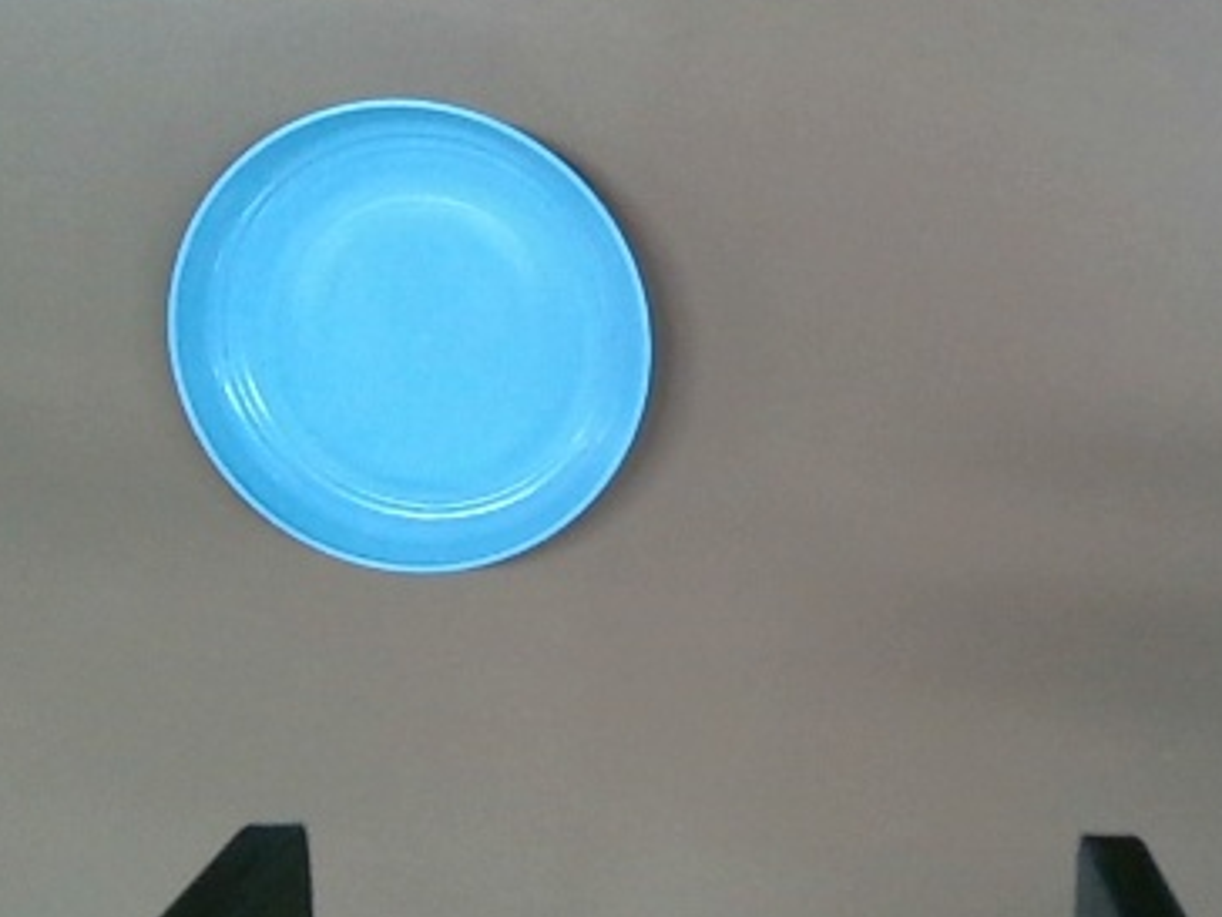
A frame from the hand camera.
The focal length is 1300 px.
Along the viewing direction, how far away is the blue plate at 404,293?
The blue plate at 404,293 sits 54.9 cm from the camera.

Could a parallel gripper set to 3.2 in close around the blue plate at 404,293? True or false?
false

